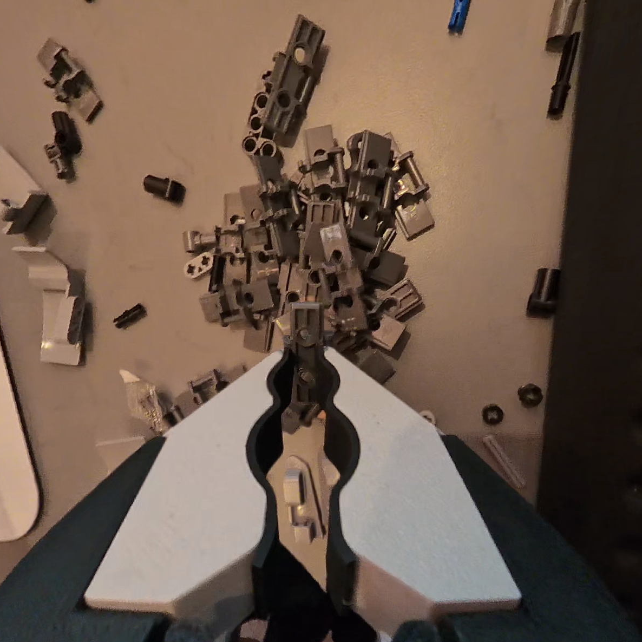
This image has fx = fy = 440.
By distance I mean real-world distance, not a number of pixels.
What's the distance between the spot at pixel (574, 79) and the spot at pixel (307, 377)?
13.7 centimeters
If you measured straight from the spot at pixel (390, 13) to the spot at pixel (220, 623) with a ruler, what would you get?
20.4 centimeters
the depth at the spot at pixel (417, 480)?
8.0 centimeters
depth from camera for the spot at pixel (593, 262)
15.0 centimeters
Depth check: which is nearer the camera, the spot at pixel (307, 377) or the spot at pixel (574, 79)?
The spot at pixel (307, 377)
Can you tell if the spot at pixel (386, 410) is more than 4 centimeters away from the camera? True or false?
True
